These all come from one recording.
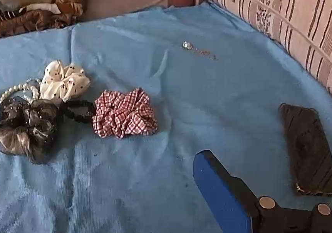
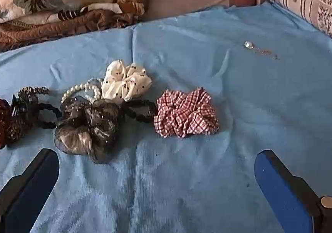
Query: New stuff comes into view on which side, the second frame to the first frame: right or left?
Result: right
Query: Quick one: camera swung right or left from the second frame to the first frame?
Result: right
